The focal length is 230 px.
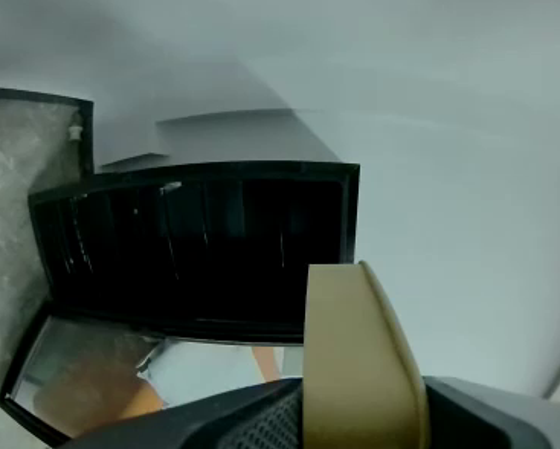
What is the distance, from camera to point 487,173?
0.596 metres

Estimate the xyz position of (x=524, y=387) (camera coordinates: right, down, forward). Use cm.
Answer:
(152.9, 106.9, 70.0)

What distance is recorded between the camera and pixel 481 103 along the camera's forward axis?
0.542m

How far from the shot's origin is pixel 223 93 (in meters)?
0.749

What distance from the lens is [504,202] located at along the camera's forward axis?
1.953 ft

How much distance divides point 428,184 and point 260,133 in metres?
0.578

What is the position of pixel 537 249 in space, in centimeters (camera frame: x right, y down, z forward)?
(107.1, 6.5, 57.5)

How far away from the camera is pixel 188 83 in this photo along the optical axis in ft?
2.509

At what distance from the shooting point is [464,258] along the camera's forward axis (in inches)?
27.00

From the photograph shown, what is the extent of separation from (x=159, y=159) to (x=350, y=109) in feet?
2.237

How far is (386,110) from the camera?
0.645m

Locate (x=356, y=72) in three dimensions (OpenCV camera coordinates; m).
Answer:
(0.199, -0.476, 0.636)

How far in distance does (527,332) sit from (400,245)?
3.106 ft

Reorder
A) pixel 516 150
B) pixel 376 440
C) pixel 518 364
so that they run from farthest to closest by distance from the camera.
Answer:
pixel 518 364 → pixel 516 150 → pixel 376 440

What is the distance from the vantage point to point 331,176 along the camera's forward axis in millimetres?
446

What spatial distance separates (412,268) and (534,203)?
0.594 m

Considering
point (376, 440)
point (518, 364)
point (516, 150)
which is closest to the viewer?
point (376, 440)

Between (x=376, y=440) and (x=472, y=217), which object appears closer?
(x=376, y=440)

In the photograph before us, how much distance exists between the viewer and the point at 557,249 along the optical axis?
53.8cm

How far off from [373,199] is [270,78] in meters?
0.509

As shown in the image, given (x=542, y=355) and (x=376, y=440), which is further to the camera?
(x=542, y=355)

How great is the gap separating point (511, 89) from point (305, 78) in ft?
2.313
